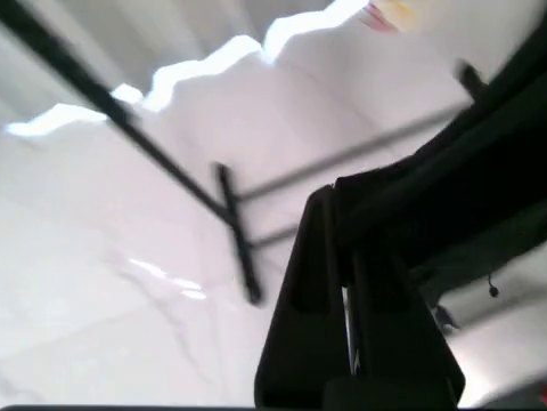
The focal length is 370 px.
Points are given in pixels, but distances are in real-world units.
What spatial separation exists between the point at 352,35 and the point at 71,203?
974 mm

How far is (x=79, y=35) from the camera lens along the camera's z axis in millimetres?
1050

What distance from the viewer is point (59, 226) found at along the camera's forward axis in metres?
1.106

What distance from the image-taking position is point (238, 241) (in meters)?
0.911

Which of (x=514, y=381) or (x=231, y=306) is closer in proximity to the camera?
(x=514, y=381)

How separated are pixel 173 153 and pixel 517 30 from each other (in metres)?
1.037

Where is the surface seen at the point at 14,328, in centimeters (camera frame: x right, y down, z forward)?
(-66.6, 31.6, 100.5)

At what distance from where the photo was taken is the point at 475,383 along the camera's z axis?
0.494 meters

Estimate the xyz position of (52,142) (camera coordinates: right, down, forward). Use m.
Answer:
(-0.708, -0.204, 1.253)

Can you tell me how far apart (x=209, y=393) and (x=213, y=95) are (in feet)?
2.696

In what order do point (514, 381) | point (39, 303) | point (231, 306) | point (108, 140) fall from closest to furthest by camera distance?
1. point (514, 381)
2. point (231, 306)
3. point (39, 303)
4. point (108, 140)

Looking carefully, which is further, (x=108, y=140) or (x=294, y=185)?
(x=108, y=140)

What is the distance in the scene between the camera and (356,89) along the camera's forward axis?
3.404 feet

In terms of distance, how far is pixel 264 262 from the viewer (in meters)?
0.904

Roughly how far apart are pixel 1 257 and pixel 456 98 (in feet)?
4.378

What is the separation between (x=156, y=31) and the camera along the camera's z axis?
1113 millimetres

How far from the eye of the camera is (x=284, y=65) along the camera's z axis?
1.137 m

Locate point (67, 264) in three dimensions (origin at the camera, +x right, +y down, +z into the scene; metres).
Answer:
(-0.552, 0.159, 1.043)

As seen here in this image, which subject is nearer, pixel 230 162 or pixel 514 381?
pixel 514 381

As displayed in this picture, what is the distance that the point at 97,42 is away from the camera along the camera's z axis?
3.491 ft

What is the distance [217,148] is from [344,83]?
0.410 metres

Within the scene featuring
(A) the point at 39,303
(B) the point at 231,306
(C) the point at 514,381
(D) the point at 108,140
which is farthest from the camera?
(D) the point at 108,140

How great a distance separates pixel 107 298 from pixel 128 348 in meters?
0.145
